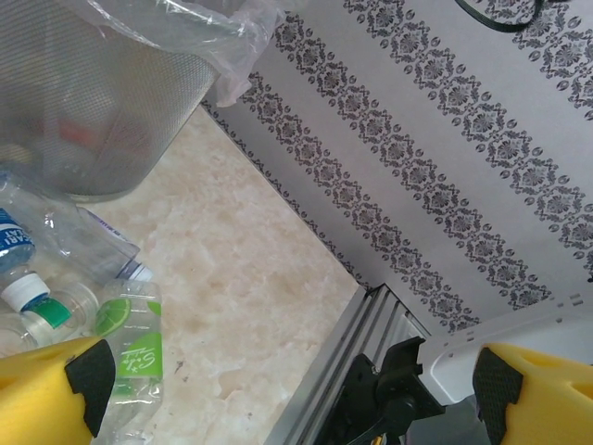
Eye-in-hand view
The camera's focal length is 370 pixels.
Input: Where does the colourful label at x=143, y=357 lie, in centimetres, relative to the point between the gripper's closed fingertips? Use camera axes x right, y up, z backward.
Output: [-13.1, -8.3, -22.8]
